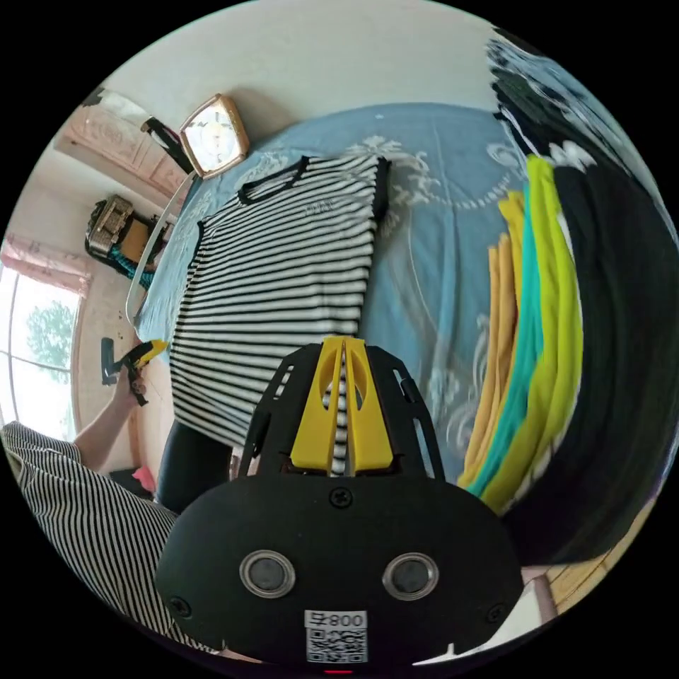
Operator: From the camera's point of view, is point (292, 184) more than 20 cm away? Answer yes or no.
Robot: Yes.
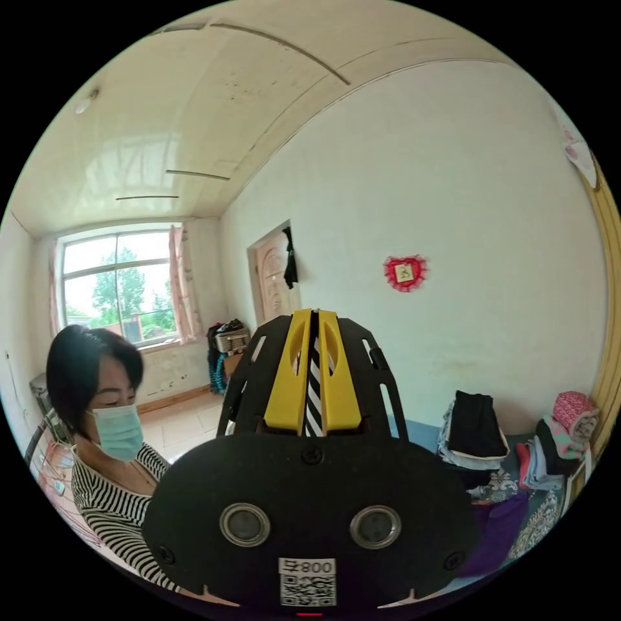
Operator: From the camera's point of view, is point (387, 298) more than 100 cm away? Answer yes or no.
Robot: Yes.
